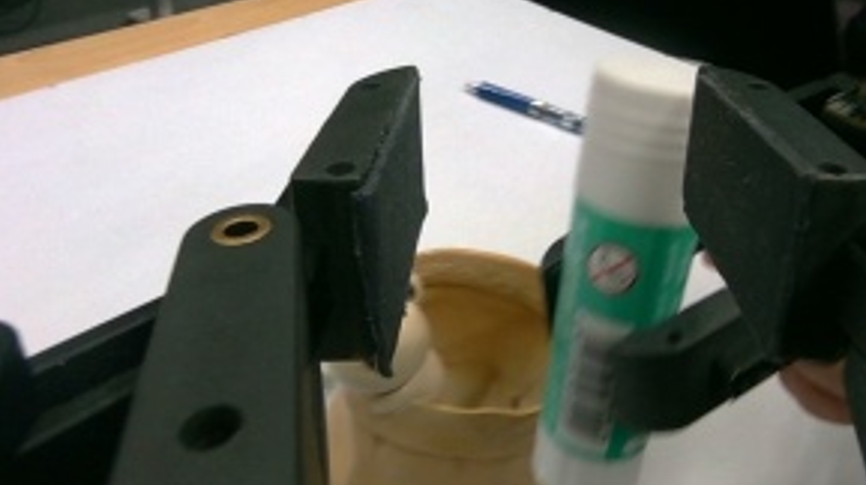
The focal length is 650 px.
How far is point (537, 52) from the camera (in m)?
0.557
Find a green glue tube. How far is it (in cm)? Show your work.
Location: (630, 241)
Opposite edges: (562, 274), (681, 294)
Apparent size = √((681 - 562)² + (294 - 274)²) = 121 px
Real size ≈ 2.5 cm
Distance = focal length · real size / apparent size = 650 · 2.5 / 121 = 13.4 cm
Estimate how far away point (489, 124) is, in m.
0.452
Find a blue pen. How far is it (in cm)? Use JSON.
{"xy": [492, 94], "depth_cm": 47.4}
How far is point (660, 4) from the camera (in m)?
1.011
